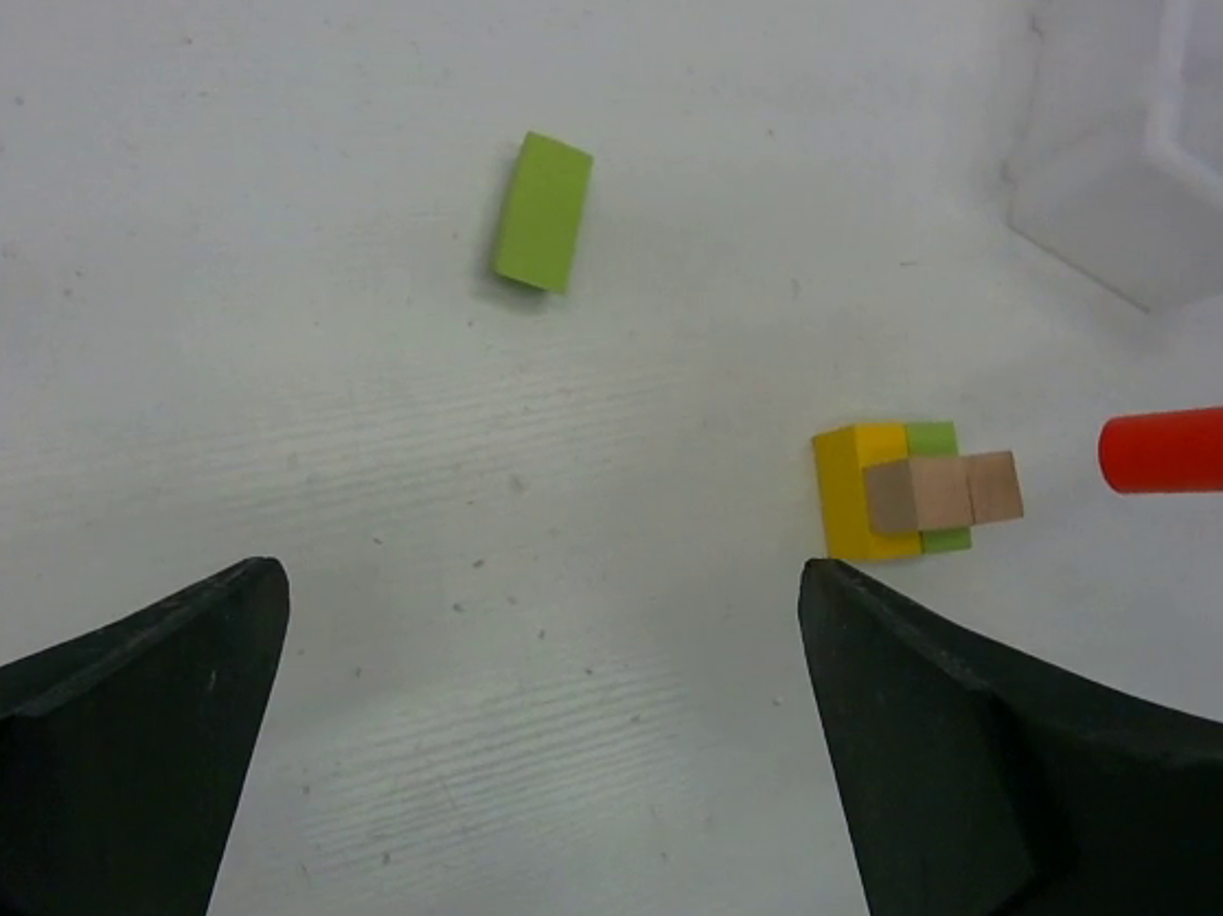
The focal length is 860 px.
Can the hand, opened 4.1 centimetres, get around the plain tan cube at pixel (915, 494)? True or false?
true
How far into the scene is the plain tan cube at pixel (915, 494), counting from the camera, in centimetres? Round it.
It's 29 centimetres away.
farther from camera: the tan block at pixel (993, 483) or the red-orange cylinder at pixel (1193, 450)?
The farther one is the tan block.
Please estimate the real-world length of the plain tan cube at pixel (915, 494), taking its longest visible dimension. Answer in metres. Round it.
My estimate is 0.03 metres.
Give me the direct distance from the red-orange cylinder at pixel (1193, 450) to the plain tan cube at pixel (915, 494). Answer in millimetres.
Looks like 80 millimetres.
